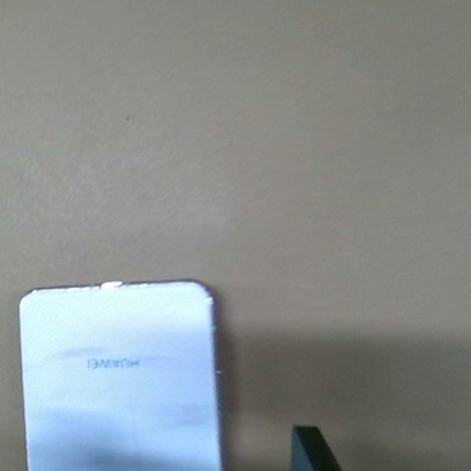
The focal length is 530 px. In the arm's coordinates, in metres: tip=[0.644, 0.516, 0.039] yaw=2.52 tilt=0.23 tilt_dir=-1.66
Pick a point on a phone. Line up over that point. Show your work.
Phone: at (121, 395)
Going straight down, the gripper lands at: (156, 416)
Offset right in the picture ~ -0.013 m
Offset up in the picture ~ 0.008 m
Picture right, in the arm's axes = (cos(yaw), sin(yaw)) = (cos(2.52), sin(2.52)) = (-0.813, 0.582)
Picture up, in the arm's axes = (-sin(yaw), cos(yaw)) = (-0.582, -0.813)
Move = offset right * picture right + offset up * picture up = -0.013 * (-0.813, 0.582) + 0.008 * (-0.582, -0.813) = (0.006, -0.014) m
Goal = tip + move = (0.644, 0.516) + (0.006, -0.014) = (0.650, 0.502) m
Length of the move = sqrt(0.006**2 + (-0.014)**2) = 0.015 m
Lined up to begin with (within 0.02 m)? 0.015 < 0.02, so yes
